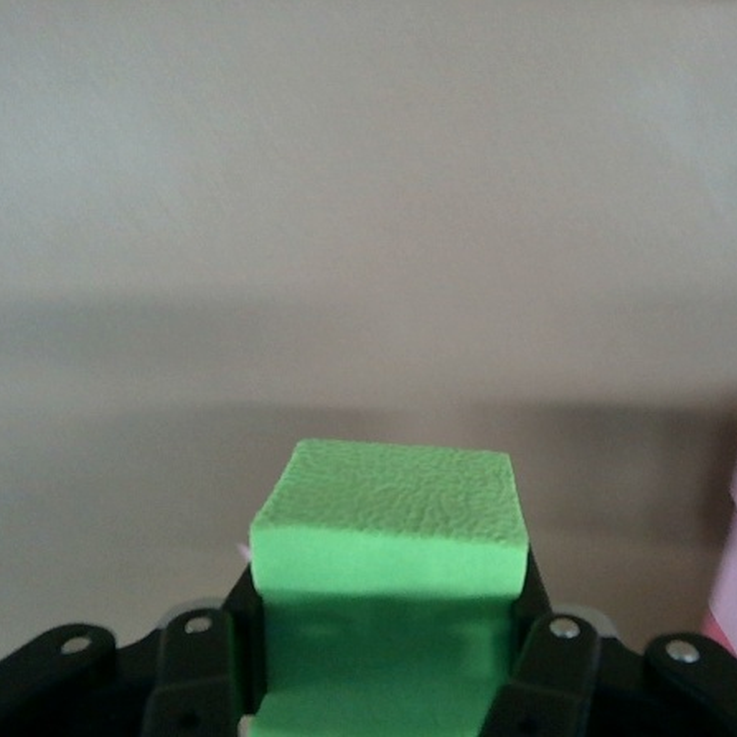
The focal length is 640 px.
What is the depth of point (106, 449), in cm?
30.6
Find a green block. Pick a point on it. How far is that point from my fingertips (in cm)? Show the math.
Where the fingertips would meet: at (397, 589), depth ≈ 16.4 cm
Green block: at (389, 548), depth ≈ 12.6 cm
Ahead = object depth − fingertip depth = 12.6 − 16.4 = -3.8 cm
Right of the fingertips ≈ 0.1 cm
Down from the fingertips ≈ -2.3 cm
Total distance = √(ahead² + right² + down²) = √((-3.8)² + 0.1² + (-2.3)²) = 4.4 cm
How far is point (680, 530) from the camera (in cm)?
30.0
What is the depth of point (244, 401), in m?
0.298
